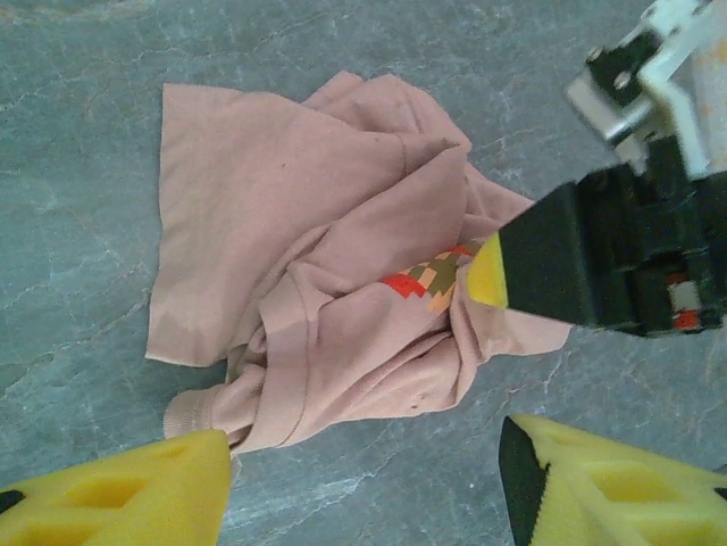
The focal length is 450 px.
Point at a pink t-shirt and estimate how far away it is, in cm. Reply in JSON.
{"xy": [329, 226], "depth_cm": 26.2}
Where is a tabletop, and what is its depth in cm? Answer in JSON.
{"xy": [91, 44], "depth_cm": 25.0}
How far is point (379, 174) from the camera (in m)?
0.289
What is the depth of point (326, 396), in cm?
23.0
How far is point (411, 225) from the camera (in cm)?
27.3
